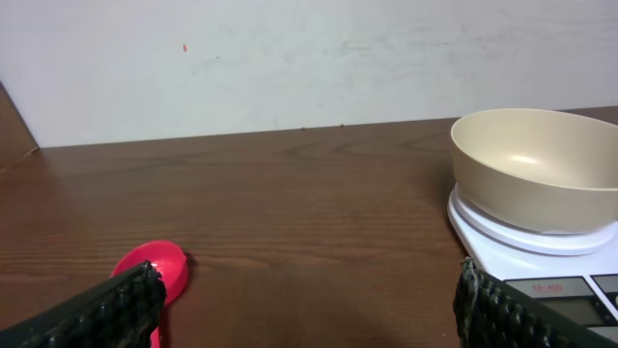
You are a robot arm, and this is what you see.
Is the scale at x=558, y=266 left or right of the robot hand?
right
how far is the hand from the bowl at x=535, y=156 at the finger tips
37.7 centimetres
In the approach direction, what's the distance between the fingertips and the scale?
13.3 centimetres
